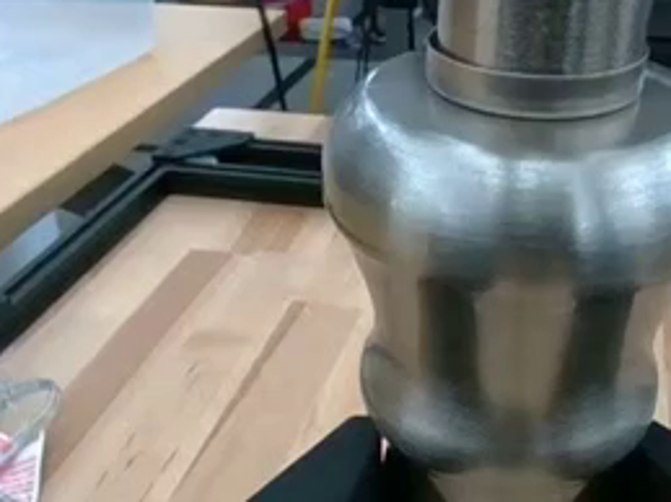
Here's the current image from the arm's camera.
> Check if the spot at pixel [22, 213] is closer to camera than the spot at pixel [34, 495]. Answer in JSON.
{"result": false}
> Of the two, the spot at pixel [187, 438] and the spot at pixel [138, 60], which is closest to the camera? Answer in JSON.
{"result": "spot at pixel [187, 438]"}
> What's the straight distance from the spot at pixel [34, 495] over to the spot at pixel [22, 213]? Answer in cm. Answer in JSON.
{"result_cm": 30.4}
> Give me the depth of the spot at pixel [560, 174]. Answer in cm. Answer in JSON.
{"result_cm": 6.9}
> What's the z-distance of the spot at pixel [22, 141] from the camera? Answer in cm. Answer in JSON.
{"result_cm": 73.3}
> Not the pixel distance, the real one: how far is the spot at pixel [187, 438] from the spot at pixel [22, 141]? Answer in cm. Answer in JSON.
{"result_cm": 41.0}
